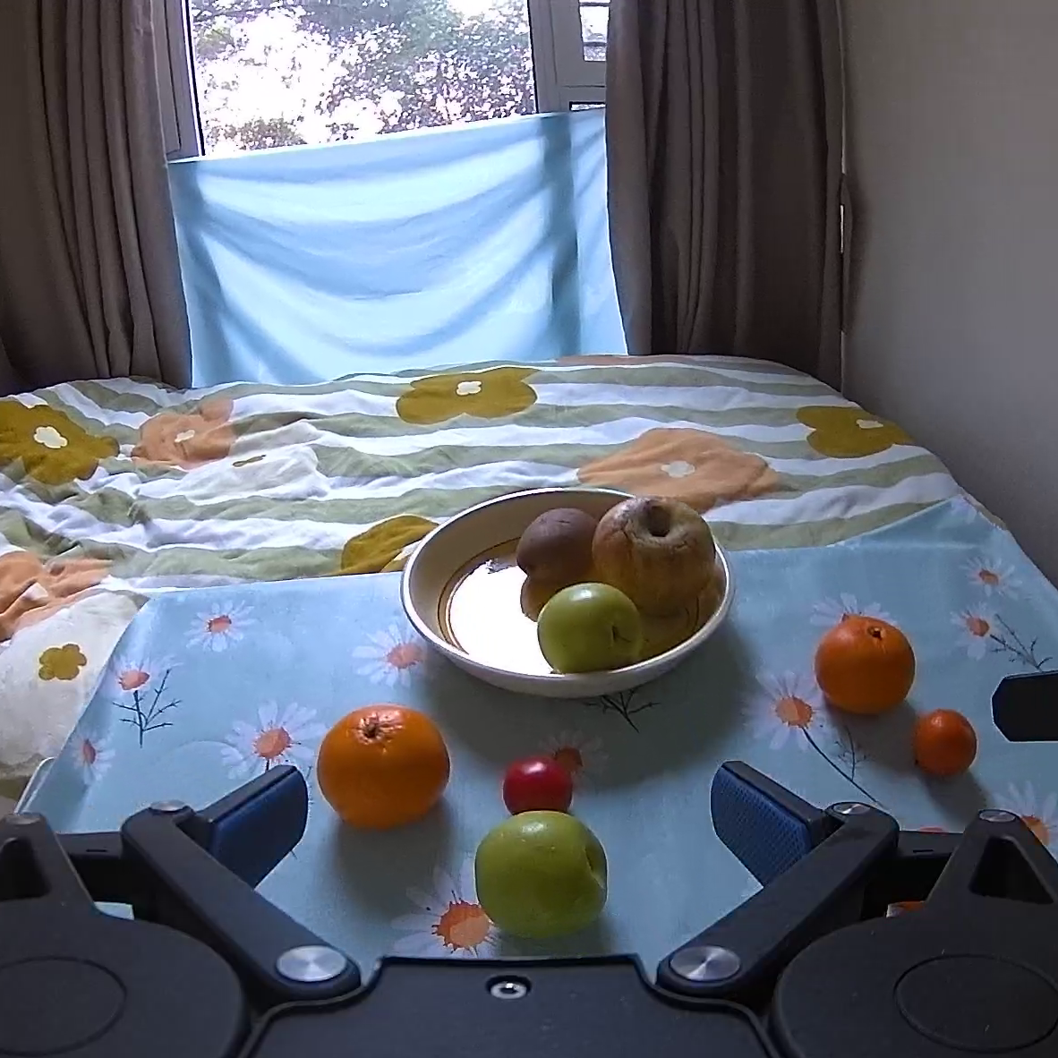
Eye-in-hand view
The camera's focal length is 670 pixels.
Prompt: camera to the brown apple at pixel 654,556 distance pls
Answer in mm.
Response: 365 mm

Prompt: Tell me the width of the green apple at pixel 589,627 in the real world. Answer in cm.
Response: 5.5 cm

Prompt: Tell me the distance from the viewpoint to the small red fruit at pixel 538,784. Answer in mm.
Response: 294 mm

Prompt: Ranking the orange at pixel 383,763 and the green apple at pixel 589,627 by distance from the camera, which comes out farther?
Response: the green apple

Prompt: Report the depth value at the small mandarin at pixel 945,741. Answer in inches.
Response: 11.1 in

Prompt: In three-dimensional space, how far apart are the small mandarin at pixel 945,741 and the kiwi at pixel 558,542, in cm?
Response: 26.0 cm

